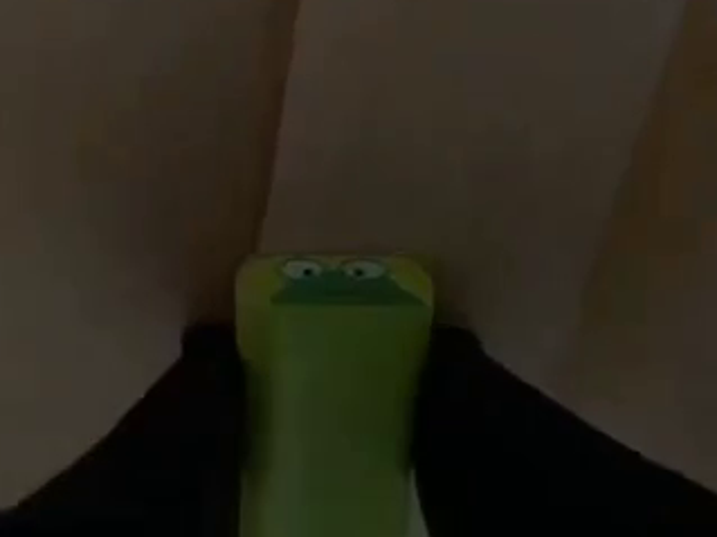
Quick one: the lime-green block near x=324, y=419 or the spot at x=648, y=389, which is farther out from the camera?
The spot at x=648, y=389.

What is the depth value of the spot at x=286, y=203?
10 cm.

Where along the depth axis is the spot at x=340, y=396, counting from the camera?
9 cm.

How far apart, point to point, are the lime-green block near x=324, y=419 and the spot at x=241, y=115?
4 cm.

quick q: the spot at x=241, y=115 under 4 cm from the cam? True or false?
False.

